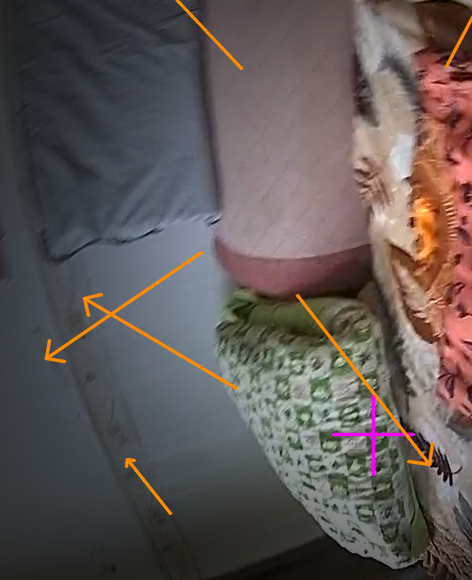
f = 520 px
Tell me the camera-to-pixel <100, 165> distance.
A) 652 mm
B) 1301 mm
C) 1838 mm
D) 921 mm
D) 921 mm
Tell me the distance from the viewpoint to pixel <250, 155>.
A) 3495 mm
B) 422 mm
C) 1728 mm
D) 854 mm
D) 854 mm
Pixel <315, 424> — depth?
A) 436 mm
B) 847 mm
B) 847 mm
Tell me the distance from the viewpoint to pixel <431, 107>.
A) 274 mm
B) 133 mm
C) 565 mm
C) 565 mm
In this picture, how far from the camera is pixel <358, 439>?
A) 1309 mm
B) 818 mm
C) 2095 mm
B) 818 mm
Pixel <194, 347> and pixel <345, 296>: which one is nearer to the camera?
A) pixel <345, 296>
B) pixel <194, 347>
A) pixel <345, 296>
